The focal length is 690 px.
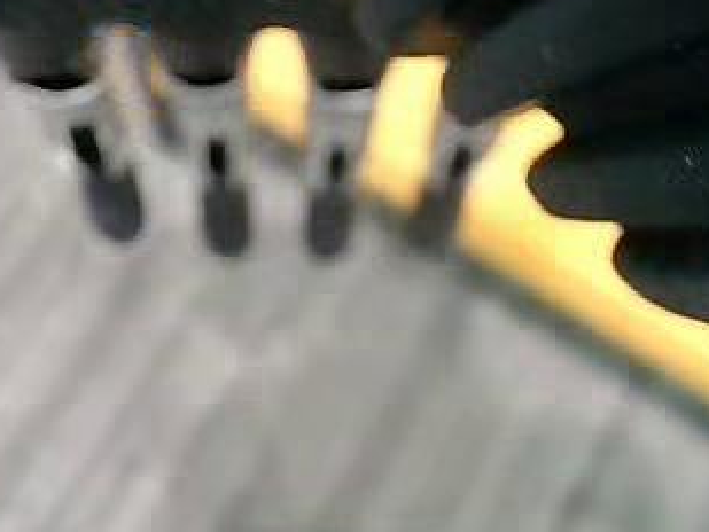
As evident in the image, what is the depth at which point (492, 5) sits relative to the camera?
0.070 meters

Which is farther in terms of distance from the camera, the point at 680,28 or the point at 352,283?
the point at 352,283

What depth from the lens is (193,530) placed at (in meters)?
0.600

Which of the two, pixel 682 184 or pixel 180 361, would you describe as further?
pixel 180 361

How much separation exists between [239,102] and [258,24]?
0.116 feet

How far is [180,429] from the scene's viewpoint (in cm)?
62.7

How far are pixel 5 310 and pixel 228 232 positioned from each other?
1.850ft

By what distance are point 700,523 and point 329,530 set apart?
13.71 inches

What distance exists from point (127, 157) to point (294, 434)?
532mm

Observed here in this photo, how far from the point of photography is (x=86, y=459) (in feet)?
1.984

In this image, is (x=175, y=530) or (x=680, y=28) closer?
(x=680, y=28)

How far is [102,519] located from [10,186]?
349mm

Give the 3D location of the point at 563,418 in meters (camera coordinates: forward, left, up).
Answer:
(0.688, -0.198, -0.149)

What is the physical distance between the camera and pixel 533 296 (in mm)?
720

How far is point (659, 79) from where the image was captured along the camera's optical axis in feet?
0.227

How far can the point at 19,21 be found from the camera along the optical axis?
0.305ft

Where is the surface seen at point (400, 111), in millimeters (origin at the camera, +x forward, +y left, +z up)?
(548, -31, 109)

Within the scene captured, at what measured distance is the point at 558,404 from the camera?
692 millimetres

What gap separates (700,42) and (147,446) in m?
0.624

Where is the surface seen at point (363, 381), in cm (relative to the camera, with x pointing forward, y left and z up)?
(66.8, -1.0, -11.2)

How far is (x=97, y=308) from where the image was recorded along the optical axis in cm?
65.5
